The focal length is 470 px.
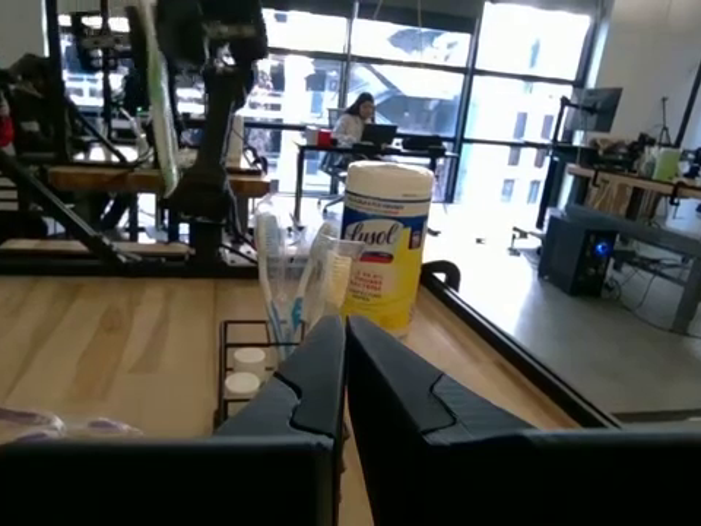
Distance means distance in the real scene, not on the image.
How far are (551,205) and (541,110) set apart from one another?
123.5 centimetres

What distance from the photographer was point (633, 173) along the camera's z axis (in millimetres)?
3474

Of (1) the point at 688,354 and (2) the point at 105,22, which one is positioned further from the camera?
(1) the point at 688,354

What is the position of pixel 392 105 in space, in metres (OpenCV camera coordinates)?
(0.382, -1.488, 4.545)

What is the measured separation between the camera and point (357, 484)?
36.9cm

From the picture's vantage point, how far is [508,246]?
4.04 meters

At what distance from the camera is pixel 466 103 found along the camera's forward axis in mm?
4698

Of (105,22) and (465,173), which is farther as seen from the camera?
(465,173)

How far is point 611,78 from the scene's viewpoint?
4665 millimetres

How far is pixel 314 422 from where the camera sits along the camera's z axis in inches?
2.39

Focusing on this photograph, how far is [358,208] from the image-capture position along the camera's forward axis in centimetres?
55.7

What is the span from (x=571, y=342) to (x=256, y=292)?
2346mm

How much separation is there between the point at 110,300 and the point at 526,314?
2665 millimetres

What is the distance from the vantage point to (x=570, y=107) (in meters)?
3.91

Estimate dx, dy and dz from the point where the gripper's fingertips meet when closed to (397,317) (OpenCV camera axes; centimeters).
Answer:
(5.6, 5.0, 48.5)

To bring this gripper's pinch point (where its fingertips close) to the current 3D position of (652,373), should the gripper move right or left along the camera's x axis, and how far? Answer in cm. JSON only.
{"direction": "right", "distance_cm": 142.8}

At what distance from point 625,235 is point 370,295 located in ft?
10.31

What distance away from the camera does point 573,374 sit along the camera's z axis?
2282mm

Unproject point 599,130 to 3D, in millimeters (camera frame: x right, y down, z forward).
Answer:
(1926, -1029, 3860)

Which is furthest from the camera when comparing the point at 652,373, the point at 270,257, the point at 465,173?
the point at 465,173

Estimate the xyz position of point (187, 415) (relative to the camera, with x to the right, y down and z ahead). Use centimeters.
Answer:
(-14.7, 13.7, 41.5)

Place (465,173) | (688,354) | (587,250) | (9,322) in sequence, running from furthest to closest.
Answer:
(465,173) > (587,250) > (688,354) > (9,322)

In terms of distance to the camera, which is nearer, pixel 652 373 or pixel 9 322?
pixel 9 322

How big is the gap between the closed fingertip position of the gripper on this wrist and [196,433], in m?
0.34

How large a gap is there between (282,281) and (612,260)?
3.54 m

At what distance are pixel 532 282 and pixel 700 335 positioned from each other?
3.176 ft

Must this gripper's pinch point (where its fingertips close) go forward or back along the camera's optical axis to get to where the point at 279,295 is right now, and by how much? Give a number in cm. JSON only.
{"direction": "forward", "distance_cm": 24.0}
